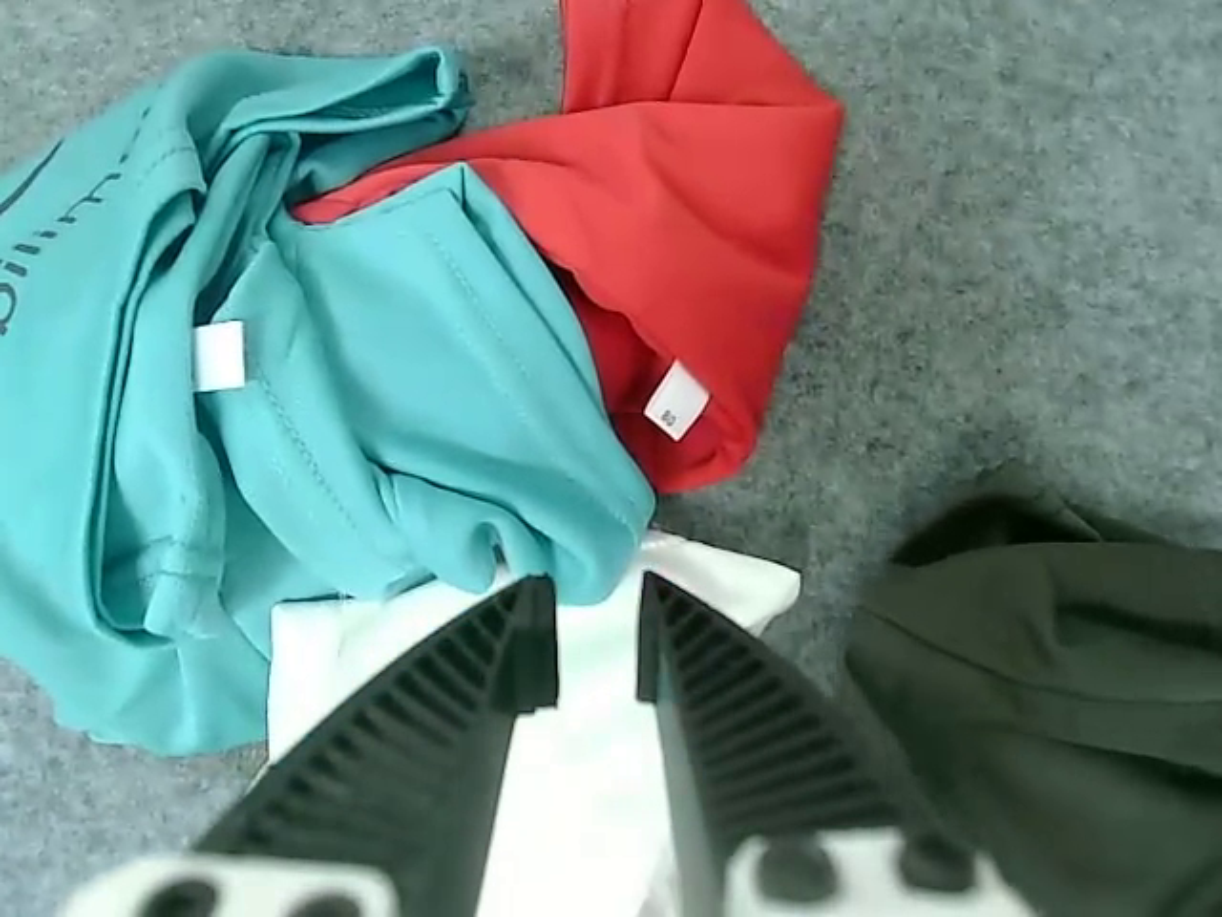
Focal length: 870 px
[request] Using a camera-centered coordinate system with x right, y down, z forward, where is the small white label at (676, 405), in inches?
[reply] 0.7, -0.4, 7.2
